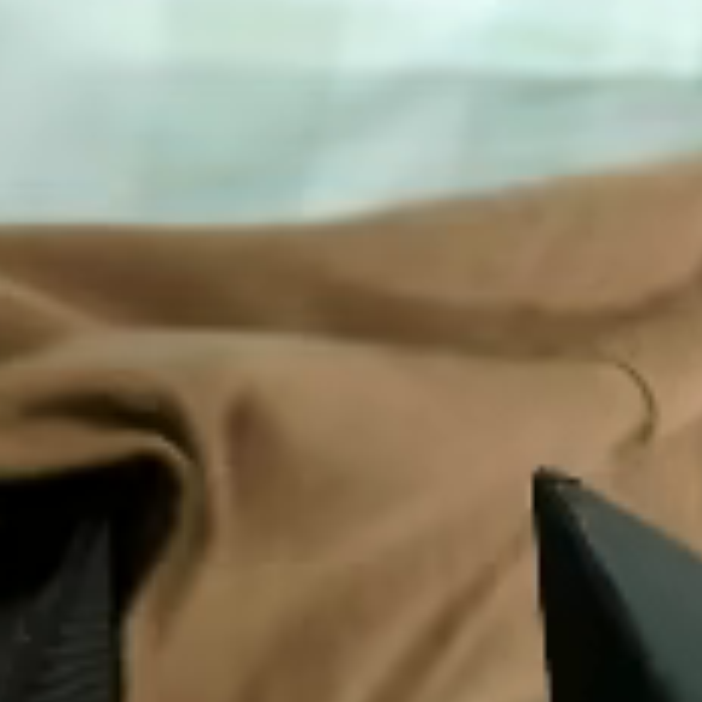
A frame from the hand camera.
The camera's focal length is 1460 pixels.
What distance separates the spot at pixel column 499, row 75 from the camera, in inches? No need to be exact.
11 inches
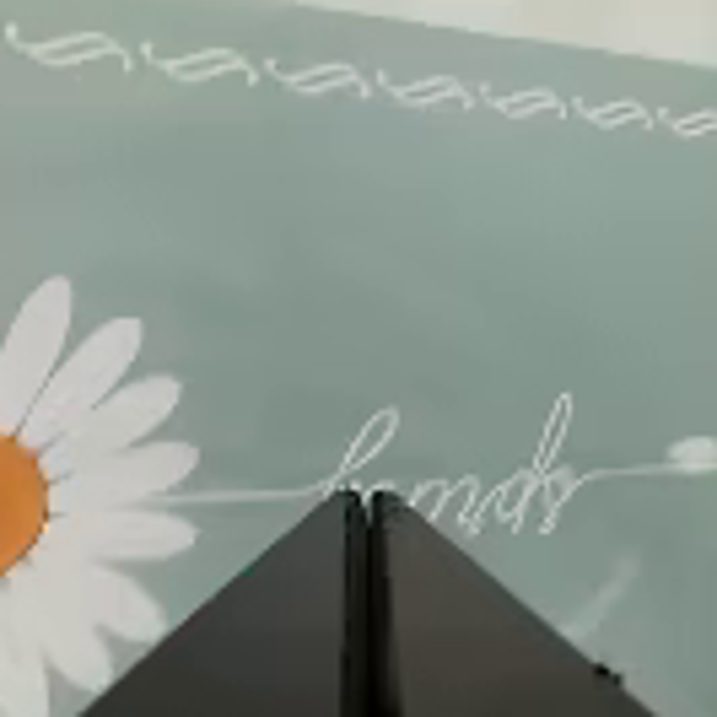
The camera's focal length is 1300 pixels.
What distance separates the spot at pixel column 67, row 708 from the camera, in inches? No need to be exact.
14 inches
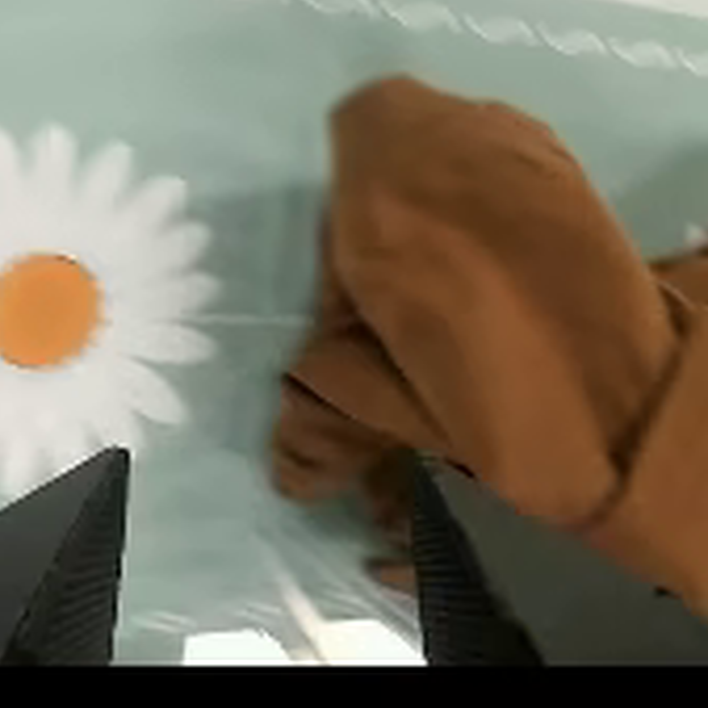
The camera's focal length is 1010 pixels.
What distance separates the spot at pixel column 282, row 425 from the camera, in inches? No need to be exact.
14 inches
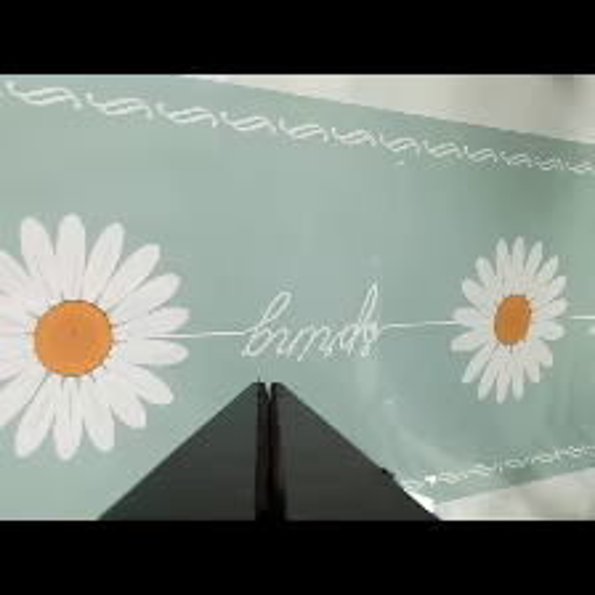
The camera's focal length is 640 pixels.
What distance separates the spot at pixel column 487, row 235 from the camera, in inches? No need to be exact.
18 inches
